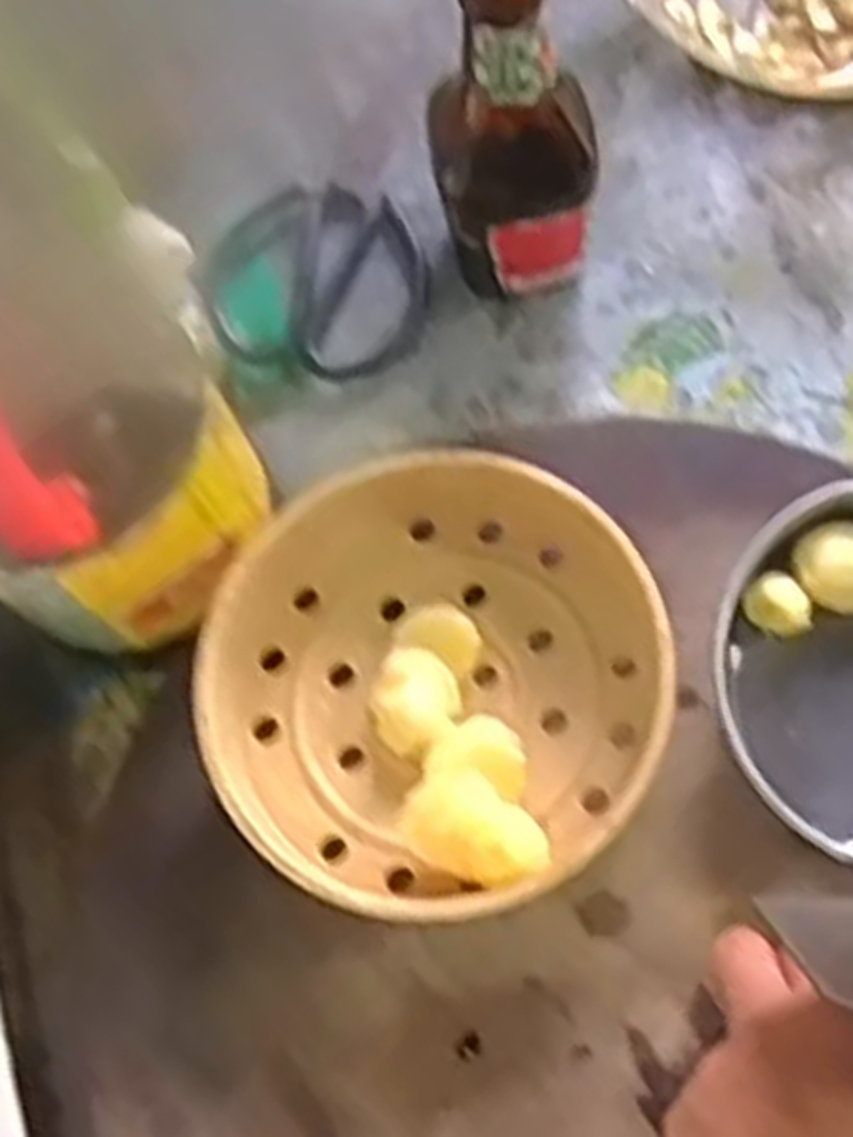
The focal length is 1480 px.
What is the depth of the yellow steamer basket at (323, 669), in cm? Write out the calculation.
Opposite edges: (191, 684), (675, 684)
Real span ≈ 17.2 cm
Apparent span = 675 - 191 = 484 px
Distance from the camera = focal length · real span / apparent span = 1480 · 17.2 / 484 = 52.6 cm
